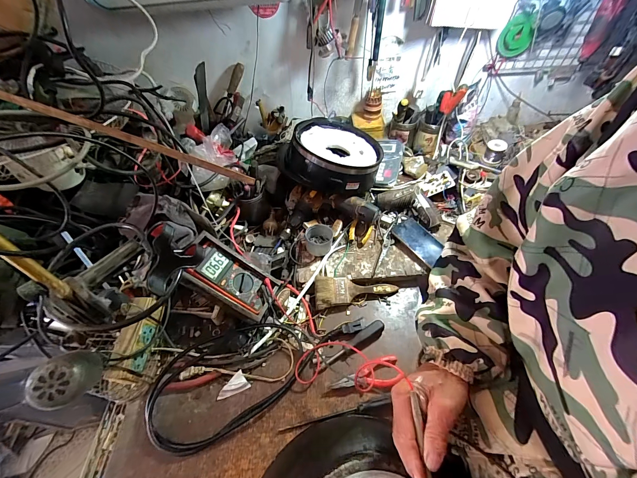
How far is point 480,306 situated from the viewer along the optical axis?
36.7 centimetres

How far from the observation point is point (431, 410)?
1.075 feet

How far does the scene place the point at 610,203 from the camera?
0.719ft

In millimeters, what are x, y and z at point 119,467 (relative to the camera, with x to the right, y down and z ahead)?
(-326, 375, 475)

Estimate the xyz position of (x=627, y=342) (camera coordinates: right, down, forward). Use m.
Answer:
(0.201, 0.067, 0.188)

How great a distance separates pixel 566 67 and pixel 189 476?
4.712 feet

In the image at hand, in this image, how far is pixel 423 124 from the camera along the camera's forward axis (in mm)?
930

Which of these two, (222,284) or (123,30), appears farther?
(123,30)

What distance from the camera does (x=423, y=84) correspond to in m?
0.901

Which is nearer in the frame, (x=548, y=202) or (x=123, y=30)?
(x=548, y=202)

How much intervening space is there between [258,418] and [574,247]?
0.528 m

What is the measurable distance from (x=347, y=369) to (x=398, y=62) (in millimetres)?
873

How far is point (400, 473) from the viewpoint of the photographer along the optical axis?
14.57 inches

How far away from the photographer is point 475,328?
14.17 inches

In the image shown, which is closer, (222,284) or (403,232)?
(222,284)

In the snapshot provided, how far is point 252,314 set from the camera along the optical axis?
1.942 ft

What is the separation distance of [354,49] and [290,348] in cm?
79.4

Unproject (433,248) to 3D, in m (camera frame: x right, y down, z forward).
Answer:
(0.280, 0.024, 0.707)

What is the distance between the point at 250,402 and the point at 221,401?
5.3 centimetres

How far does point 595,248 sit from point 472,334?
17.6 centimetres

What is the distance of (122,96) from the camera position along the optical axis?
0.573m

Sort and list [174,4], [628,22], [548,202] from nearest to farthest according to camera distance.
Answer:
1. [548,202]
2. [174,4]
3. [628,22]

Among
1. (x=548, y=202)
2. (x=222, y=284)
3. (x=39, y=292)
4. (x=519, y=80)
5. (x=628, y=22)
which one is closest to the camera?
(x=548, y=202)
